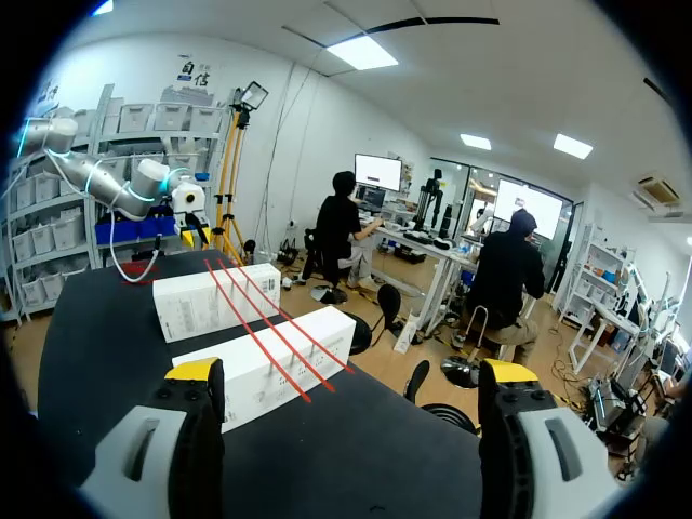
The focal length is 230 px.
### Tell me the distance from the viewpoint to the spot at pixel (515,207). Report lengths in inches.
About 59.5 in

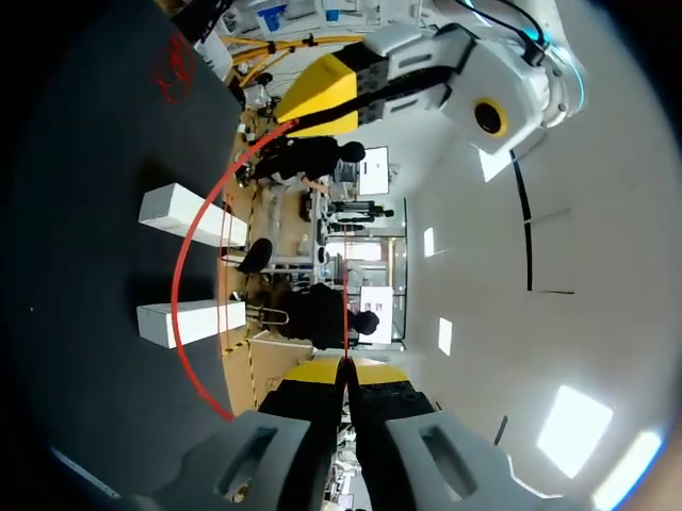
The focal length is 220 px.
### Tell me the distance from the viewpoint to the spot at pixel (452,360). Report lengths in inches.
About 119.0 in

